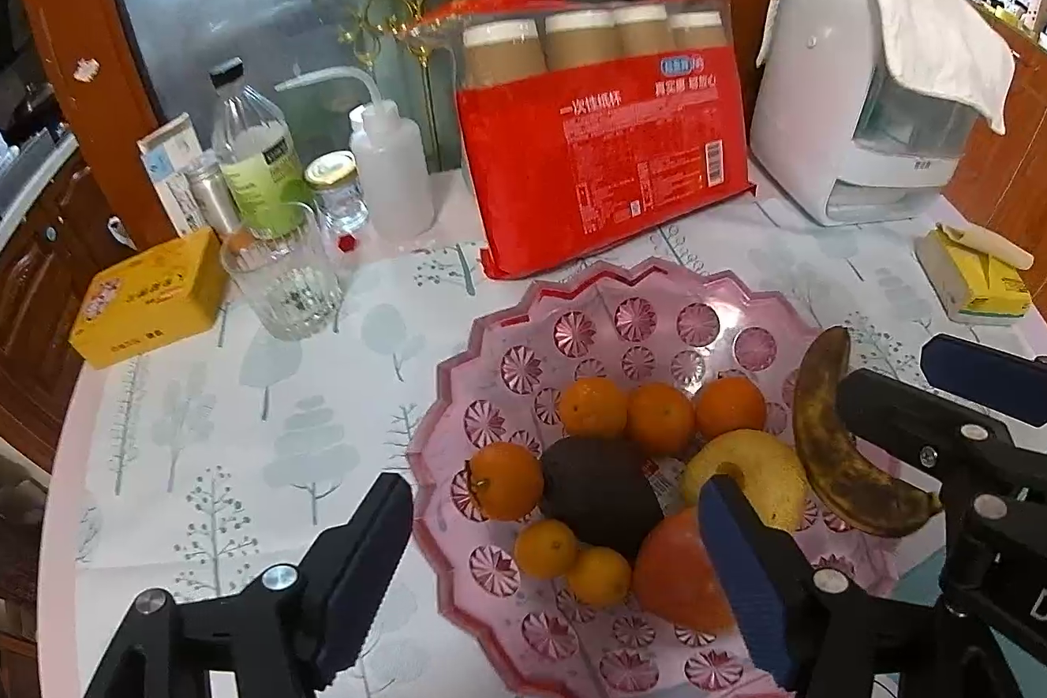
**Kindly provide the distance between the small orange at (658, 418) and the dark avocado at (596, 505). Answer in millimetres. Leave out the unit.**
73

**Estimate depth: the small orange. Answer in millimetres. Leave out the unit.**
282

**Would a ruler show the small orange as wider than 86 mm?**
nope

